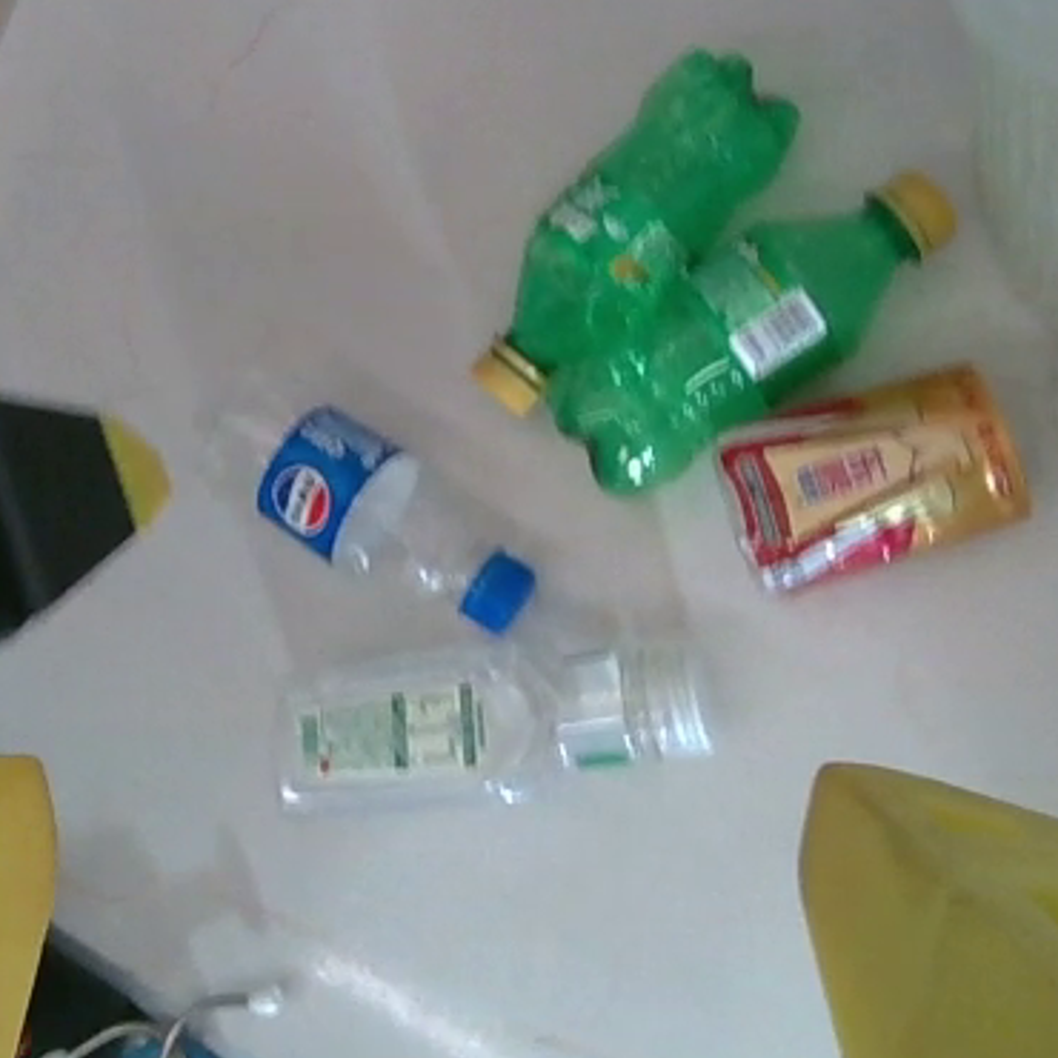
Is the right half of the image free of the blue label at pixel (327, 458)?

Yes

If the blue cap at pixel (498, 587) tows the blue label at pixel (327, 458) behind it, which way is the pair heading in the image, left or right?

Right

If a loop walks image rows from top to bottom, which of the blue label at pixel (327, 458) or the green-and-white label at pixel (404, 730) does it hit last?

The green-and-white label

